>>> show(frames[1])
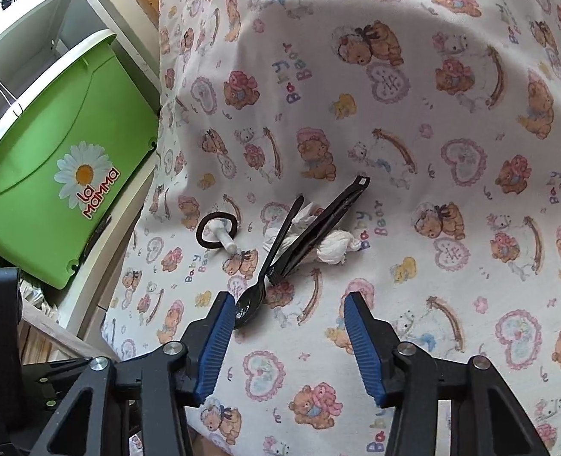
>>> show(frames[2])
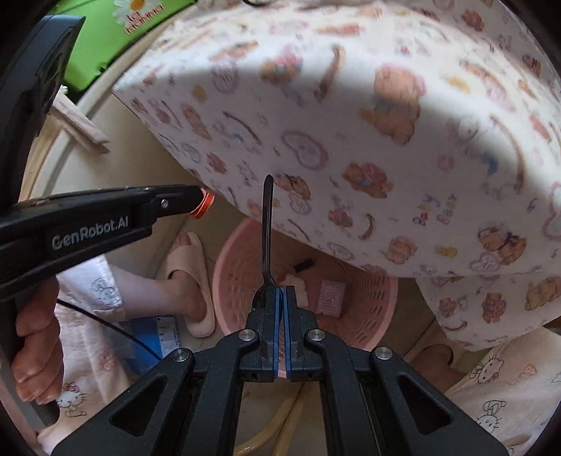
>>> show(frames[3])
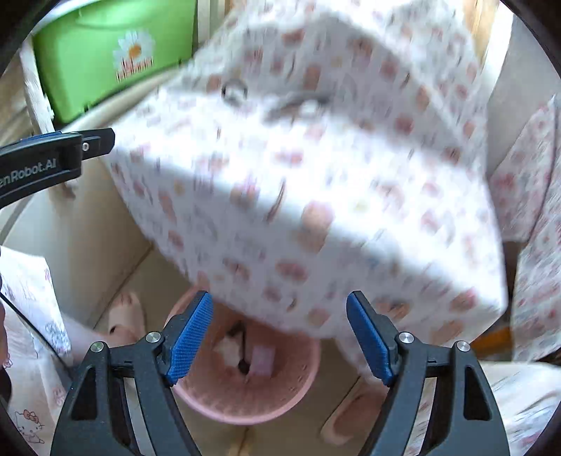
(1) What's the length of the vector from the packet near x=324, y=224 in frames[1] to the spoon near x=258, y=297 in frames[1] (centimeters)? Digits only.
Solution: 6.9
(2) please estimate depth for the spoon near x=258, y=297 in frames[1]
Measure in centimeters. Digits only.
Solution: 18.0
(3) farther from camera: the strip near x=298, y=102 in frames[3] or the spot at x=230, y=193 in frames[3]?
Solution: strip near x=298, y=102 in frames[3]
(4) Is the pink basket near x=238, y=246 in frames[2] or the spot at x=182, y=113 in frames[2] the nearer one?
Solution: spot at x=182, y=113 in frames[2]
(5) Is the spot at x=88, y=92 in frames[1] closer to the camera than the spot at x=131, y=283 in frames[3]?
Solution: yes
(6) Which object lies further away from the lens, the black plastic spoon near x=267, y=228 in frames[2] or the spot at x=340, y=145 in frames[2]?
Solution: black plastic spoon near x=267, y=228 in frames[2]
